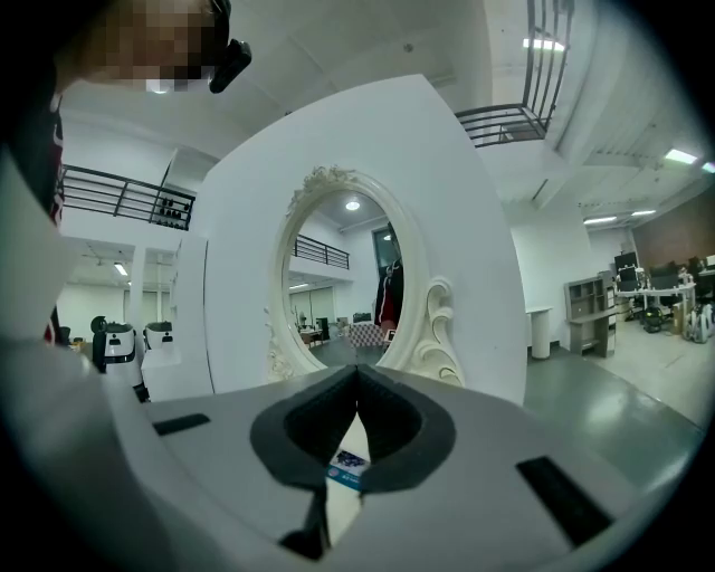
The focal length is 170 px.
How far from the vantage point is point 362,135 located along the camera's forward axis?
46.8 centimetres

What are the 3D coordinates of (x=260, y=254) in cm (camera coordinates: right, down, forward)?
(-44.3, -13.7, 70.1)

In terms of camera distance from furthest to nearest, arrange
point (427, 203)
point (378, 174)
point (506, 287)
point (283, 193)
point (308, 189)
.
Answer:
point (283, 193), point (308, 189), point (378, 174), point (427, 203), point (506, 287)

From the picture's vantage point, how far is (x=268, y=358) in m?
0.578

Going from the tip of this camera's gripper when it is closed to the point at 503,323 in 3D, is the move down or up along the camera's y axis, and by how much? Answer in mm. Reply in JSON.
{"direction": "down", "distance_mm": 29}

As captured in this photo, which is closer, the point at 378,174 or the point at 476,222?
the point at 476,222

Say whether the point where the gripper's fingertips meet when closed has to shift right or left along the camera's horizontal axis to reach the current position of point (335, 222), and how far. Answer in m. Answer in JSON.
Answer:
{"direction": "left", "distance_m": 0.067}

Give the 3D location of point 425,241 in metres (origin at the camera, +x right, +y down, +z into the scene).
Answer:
(0.156, -0.098, 0.369)

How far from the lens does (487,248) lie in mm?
307

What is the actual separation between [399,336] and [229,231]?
4.077ft

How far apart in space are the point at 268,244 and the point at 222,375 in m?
1.097

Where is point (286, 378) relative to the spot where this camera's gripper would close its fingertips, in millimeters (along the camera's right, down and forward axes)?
(-246, 281, 421)

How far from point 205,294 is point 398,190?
171.2 centimetres

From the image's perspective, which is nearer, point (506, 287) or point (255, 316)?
point (506, 287)

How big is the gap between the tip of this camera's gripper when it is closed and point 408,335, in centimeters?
25.8

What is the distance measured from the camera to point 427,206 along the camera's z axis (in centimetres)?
36.9

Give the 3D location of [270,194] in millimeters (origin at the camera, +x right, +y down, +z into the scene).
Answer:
(-417, -429, 701)

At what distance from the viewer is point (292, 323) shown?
579mm

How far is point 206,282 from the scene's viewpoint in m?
1.203

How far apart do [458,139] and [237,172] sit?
5.155 feet

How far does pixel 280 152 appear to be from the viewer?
0.716m

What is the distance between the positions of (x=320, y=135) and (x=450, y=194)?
24.14 inches

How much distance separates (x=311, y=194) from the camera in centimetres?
51.7

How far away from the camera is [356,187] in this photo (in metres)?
0.430

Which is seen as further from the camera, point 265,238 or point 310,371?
point 265,238

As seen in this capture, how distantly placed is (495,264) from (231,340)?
4.104 feet

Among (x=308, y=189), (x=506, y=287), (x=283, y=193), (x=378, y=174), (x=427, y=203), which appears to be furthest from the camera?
(x=283, y=193)
